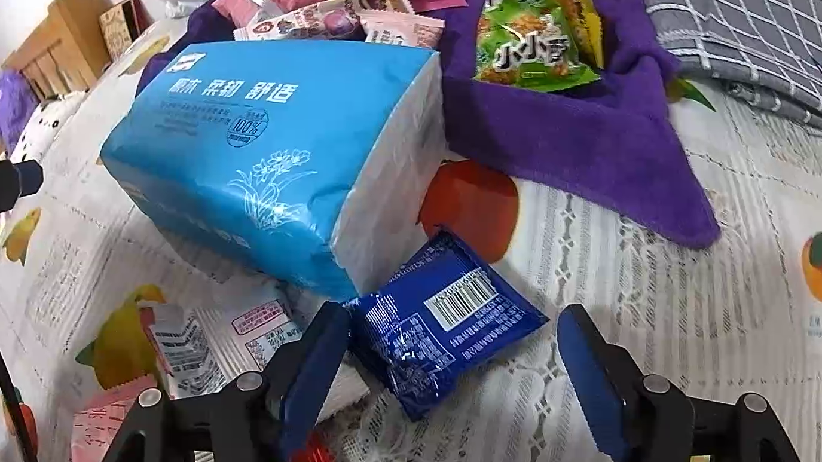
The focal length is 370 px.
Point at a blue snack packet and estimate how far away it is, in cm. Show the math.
Location: (444, 312)
Opposite edges: (399, 269), (474, 365)
Apparent span = √((474 − 399)² + (365 − 269)²) = 122 px
Physical span ≈ 4.1 cm
Distance = focal length × physical span ÷ apparent span = 370 × 4.1 ÷ 122 = 12.4 cm
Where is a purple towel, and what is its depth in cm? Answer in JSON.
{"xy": [603, 142], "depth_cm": 13.9}
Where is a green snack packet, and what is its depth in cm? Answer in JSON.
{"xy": [527, 48], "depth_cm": 17.0}
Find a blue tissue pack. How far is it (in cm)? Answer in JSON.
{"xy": [298, 159], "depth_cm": 9.8}
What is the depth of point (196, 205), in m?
0.108
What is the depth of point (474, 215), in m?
0.155
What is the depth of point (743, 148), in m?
0.175
